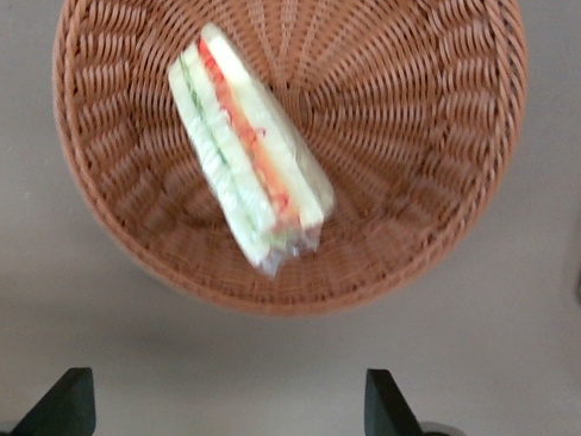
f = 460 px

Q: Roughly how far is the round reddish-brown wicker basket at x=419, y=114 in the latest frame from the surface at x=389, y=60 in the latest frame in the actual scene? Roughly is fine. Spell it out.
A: Four centimetres.
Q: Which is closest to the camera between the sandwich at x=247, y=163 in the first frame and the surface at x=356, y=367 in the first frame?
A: The sandwich at x=247, y=163 in the first frame.
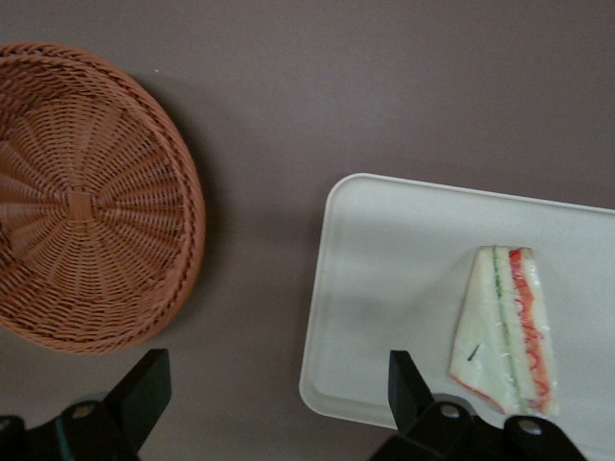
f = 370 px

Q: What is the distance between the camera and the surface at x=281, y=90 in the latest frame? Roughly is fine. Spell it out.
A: Thirty-four centimetres.
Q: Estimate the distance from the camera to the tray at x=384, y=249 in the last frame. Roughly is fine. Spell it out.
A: Thirty-seven centimetres.
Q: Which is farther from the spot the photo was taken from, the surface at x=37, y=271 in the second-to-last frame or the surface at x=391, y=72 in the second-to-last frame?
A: The surface at x=37, y=271 in the second-to-last frame.
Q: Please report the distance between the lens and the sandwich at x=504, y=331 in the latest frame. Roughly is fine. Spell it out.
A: Thirty-one centimetres.
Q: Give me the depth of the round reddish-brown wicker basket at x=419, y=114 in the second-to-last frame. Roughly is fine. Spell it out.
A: Thirty-three centimetres.
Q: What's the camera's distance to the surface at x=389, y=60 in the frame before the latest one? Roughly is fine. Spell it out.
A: Thirty-two centimetres.
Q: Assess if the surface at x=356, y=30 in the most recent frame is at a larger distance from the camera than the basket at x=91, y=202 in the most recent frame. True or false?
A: False.
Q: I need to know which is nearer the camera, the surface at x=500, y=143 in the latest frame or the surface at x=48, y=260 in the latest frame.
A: The surface at x=500, y=143 in the latest frame.
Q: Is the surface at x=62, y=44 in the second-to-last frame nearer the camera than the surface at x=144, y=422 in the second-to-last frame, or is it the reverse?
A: The surface at x=62, y=44 in the second-to-last frame.
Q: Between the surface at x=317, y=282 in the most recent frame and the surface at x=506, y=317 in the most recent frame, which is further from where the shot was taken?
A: The surface at x=317, y=282 in the most recent frame.
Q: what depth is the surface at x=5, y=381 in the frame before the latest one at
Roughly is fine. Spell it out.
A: Forty-four centimetres.
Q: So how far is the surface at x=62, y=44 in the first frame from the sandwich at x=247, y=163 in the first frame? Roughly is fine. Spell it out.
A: Thirteen centimetres.
